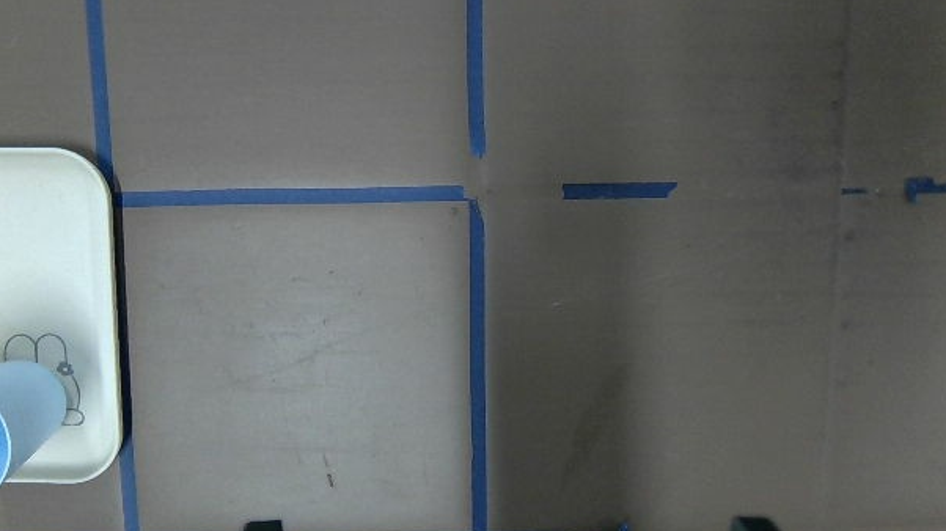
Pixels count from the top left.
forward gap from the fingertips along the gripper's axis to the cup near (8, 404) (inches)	10.2
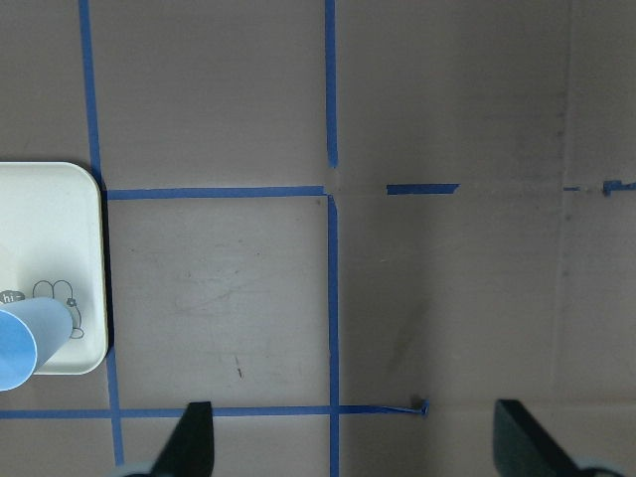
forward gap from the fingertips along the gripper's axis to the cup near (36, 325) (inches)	10.1
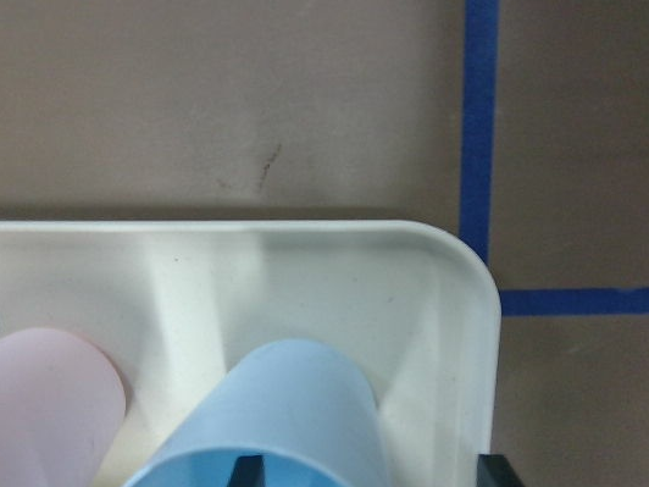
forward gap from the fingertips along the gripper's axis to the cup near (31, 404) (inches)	0.5
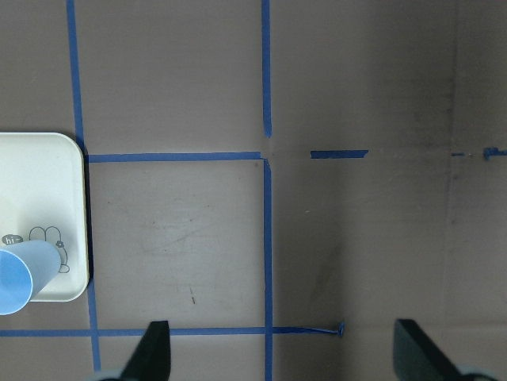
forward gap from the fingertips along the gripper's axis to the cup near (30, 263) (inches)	10.0
